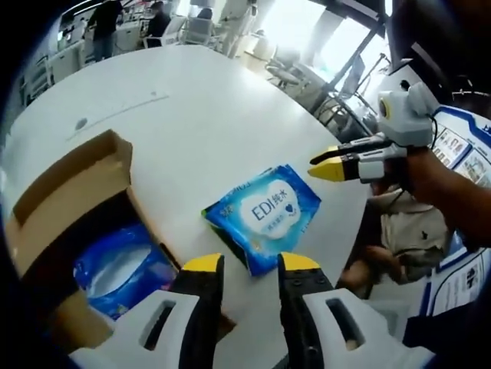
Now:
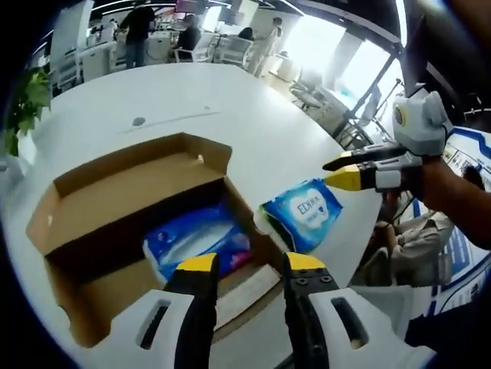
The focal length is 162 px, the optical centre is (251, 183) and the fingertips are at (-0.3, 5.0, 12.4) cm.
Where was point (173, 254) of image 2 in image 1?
[95, 287]
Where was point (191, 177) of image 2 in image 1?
[98, 192]
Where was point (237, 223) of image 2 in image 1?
[154, 246]
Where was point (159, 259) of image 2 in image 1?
[86, 291]
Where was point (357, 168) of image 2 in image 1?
[340, 160]
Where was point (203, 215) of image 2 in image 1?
[117, 239]
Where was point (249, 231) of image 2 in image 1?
[169, 257]
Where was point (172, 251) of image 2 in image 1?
[94, 283]
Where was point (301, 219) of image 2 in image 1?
[256, 228]
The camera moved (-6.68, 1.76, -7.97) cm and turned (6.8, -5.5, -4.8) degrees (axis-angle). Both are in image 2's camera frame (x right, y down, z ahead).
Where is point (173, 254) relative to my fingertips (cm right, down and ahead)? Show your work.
Same point in image 1: (95, 287)
Lens distortion: too large to triangulate
Estimated depth: about 15.9 cm
Right of the camera: about -9.1 cm
Down from the camera: about 8.3 cm
Offset = (right, down, depth) - fingertips = (-9.1, 8.3, 15.9) - (-0.3, 5.0, 12.4) = (-8.8, 3.3, 3.5) cm
Between the fingers? no
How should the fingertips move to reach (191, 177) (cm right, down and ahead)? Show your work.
Same point in image 1: (98, 192)
Lens distortion: too large to triangulate
Estimated depth: about 20.1 cm
Right of the camera: about -7.9 cm
Down from the camera: about -0.7 cm
Offset = (right, down, depth) - fingertips = (-7.9, -0.7, 20.1) - (-0.3, 5.0, 12.4) = (-7.6, -5.7, 7.7) cm
Between the fingers? no
